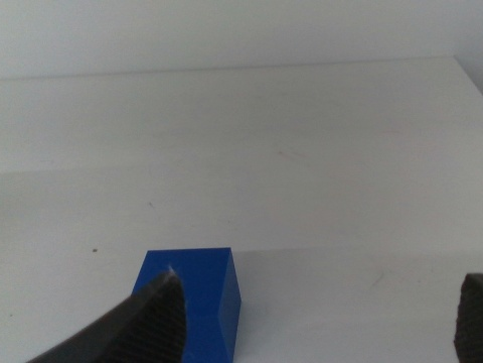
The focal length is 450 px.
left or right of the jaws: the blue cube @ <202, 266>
Hmm, left.

